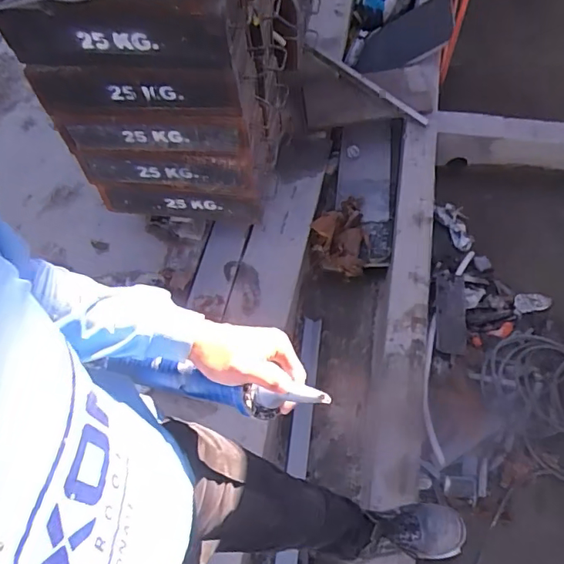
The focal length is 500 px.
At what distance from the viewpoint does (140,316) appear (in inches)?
19.18

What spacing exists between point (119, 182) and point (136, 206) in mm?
122

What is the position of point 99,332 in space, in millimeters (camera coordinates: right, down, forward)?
(-172, 48, 476)

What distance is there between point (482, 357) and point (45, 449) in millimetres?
1577

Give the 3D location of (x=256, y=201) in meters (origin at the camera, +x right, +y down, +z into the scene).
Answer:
(-0.079, -0.254, 1.589)

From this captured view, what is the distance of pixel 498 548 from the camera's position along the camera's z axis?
141.7 centimetres

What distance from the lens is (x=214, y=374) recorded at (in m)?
0.48

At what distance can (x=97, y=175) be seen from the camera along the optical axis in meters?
1.47

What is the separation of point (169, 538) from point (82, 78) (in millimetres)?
1058

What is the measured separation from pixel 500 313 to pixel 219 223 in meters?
1.01

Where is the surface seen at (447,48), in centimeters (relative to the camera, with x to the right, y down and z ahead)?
(69.6, -98.4, 212.2)

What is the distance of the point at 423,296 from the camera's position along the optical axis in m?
1.61

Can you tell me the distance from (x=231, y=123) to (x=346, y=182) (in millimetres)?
853

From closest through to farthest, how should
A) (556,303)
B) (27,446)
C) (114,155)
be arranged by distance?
1. (27,446)
2. (114,155)
3. (556,303)

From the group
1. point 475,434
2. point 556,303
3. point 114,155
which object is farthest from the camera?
point 556,303

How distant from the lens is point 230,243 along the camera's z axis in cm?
170.9

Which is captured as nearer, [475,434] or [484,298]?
[475,434]

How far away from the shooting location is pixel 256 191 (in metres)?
1.55

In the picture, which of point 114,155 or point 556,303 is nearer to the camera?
point 114,155

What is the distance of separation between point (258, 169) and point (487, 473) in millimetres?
1121

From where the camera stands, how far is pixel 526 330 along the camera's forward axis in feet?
5.52

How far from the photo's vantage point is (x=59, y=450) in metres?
0.28

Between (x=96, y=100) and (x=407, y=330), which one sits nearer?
(x=96, y=100)
